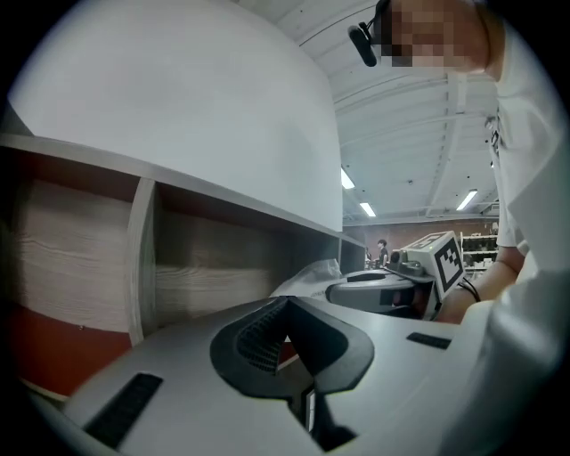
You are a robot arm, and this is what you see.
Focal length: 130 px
### how far away is pixel (401, 238) from the camera in this shot
Answer in cm.
391.0 centimeters

### Compute the norm of the vector from pixel (401, 238) to pixel (400, 201). Answer in cm.
150.0 centimeters

### How much distance separates the camera from pixel (337, 162)? Answer in cm.
65.6 centimeters

